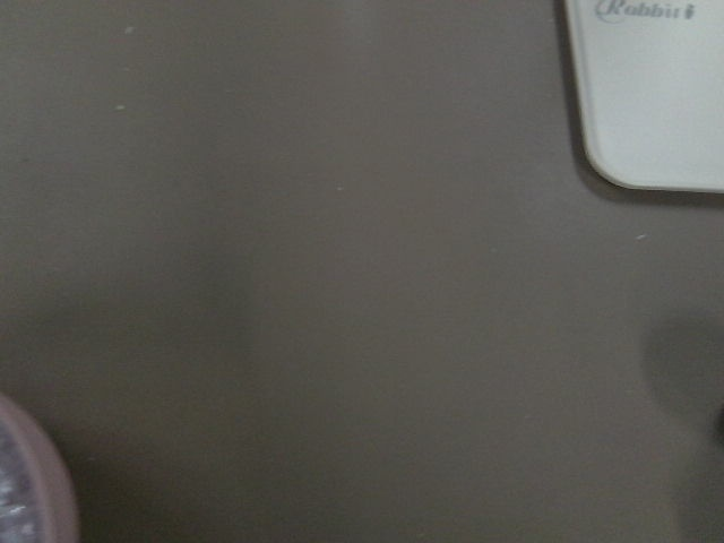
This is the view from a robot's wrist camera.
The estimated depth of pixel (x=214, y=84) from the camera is 15.9in.
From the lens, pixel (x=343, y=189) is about 15.1in away.
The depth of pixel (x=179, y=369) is 13.5in.
